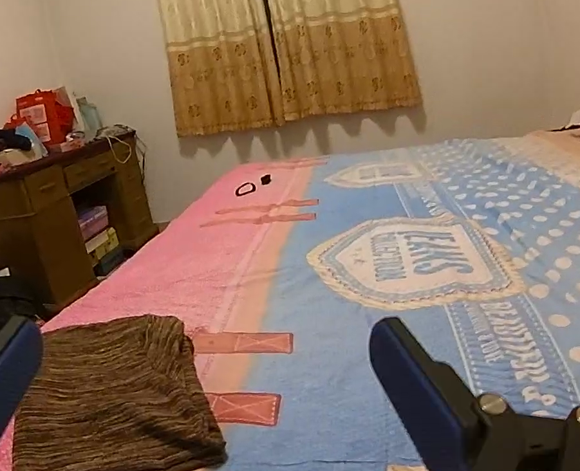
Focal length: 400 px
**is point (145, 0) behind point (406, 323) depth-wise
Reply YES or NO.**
YES

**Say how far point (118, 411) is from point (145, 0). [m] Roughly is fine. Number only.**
2.37

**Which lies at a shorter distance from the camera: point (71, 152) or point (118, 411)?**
point (118, 411)

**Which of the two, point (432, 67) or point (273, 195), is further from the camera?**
point (432, 67)

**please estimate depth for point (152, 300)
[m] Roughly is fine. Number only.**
0.54

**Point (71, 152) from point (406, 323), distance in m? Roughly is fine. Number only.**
1.78

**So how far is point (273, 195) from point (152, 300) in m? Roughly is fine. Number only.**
0.55

